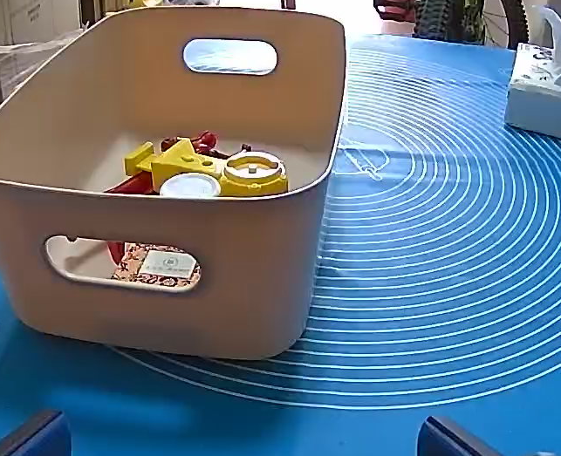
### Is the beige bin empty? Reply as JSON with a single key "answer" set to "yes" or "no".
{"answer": "no"}

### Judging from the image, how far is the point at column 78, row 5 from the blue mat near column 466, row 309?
1237 millimeters

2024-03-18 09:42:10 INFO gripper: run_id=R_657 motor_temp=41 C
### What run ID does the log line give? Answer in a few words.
R_657

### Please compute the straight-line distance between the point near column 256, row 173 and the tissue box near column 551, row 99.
334 millimeters

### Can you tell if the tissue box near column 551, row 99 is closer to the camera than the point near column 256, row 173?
No

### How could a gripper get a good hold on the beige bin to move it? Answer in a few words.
Grip it by a handle cutout

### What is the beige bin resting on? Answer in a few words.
A blue surface with white curved lines

